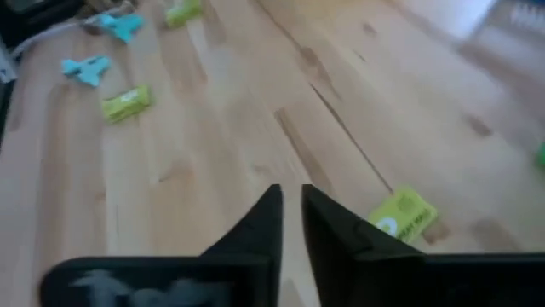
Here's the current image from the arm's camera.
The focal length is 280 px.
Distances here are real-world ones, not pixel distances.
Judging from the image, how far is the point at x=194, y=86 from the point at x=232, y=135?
Roughly 8.9 cm.

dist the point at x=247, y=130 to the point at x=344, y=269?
Roughly 20.0 cm.

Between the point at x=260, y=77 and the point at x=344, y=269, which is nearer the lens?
The point at x=344, y=269.

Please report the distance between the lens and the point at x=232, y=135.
Roughly 25.8 cm.

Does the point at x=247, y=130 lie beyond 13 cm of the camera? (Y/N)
Y.

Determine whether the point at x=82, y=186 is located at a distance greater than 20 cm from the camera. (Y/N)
Y.

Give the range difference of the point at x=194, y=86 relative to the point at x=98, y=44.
Roughly -10.6 cm.

